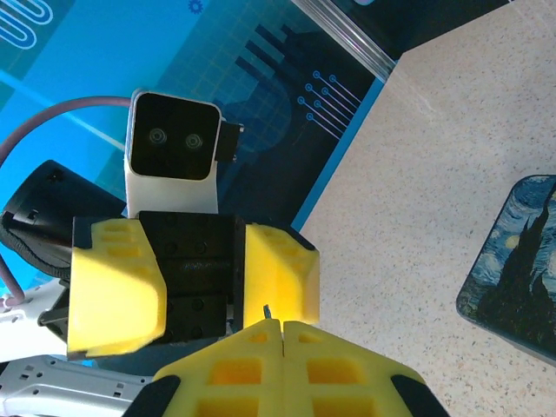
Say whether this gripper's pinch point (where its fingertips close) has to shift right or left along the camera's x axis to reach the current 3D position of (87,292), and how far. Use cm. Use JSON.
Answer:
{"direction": "left", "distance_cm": 6.2}

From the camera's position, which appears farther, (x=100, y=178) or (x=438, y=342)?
(x=100, y=178)

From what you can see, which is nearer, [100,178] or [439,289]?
[439,289]

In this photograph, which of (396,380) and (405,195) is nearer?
(396,380)

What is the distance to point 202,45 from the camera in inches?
28.44

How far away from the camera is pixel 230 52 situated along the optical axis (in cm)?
74.2

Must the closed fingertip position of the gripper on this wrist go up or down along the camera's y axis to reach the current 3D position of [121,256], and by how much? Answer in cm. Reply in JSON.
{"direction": "up", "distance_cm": 2.0}

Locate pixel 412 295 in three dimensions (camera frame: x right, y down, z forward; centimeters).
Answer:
(15.9, 10.0, 40.5)

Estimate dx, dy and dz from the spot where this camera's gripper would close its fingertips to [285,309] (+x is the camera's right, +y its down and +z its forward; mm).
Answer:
(1, 3, 39)

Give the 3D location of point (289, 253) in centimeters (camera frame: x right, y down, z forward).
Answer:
(0.5, 1.8, 14.7)

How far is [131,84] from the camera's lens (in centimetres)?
68.7

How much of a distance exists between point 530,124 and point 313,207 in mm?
453

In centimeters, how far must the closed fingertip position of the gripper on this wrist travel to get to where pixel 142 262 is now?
5.3

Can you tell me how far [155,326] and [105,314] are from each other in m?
0.018

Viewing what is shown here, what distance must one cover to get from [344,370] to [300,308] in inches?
2.01

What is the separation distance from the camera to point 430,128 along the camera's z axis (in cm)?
55.0

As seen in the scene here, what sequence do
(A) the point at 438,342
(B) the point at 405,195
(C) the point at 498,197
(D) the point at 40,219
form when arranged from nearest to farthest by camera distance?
(D) the point at 40,219
(A) the point at 438,342
(C) the point at 498,197
(B) the point at 405,195

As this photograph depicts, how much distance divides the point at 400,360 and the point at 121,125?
64.7 cm

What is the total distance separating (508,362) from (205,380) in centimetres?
31.8

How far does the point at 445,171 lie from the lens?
1.539ft

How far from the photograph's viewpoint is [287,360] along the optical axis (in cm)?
6.9

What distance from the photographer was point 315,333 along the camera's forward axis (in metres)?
0.082

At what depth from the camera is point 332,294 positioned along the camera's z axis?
0.537 meters

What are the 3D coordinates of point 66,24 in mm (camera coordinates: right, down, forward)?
(-405, -357, 641)

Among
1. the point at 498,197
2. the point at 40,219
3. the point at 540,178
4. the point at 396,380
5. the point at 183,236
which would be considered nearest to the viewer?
the point at 396,380

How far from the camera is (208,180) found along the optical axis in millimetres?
190

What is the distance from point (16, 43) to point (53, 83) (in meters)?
0.086
